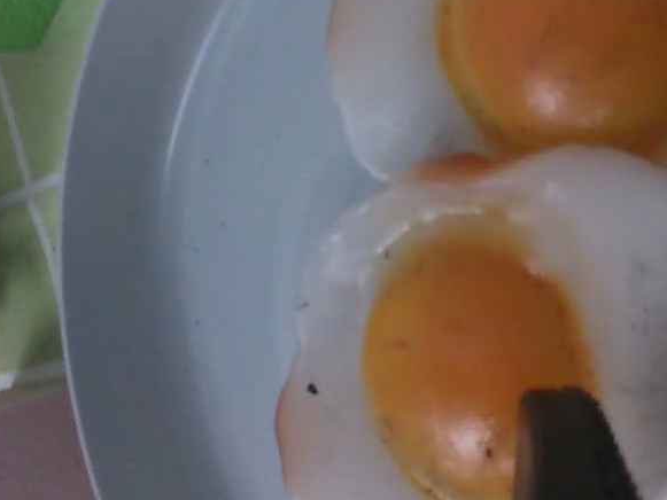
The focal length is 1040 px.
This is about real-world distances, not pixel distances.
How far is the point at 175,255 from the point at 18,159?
57mm

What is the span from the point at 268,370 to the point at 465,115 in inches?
2.64

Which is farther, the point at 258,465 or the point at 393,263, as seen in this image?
the point at 258,465

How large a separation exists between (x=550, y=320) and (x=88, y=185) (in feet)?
0.332

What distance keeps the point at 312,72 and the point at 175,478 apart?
0.278 feet

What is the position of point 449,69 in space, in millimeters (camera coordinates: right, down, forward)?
(17, -26, 147)

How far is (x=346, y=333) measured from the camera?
0.154 m

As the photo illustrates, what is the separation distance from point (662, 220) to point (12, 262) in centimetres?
16.6

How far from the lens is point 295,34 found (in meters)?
0.171

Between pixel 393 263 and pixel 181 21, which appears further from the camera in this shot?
pixel 181 21

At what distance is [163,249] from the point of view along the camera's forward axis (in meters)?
0.200

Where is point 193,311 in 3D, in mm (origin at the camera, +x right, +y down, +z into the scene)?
(-27, 12, 199)

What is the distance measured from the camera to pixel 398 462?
150 mm

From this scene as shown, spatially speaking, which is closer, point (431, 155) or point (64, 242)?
point (431, 155)

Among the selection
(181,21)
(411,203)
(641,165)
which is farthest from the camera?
(181,21)

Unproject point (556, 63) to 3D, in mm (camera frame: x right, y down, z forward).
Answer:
(29, -24, 133)

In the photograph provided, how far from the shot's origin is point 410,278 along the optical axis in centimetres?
14.4

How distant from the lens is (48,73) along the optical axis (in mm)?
221

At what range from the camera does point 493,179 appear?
137mm

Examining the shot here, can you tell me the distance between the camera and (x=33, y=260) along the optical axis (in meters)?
0.236

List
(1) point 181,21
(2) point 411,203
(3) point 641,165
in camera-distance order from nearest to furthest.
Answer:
1. (3) point 641,165
2. (2) point 411,203
3. (1) point 181,21

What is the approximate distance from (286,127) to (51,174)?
7.3cm

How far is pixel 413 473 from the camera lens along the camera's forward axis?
149 millimetres
